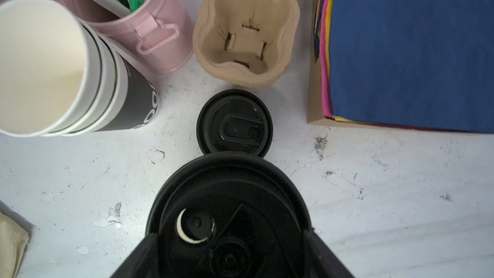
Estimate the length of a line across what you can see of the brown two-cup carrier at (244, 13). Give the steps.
Real span ≈ 10.2 cm
Endpoints: (202, 3), (297, 26)
Span in the image = √((297 - 202)² + (26 - 3)²) = 98 px
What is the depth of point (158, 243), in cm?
9.2
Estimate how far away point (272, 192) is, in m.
0.096
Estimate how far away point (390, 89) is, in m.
0.201
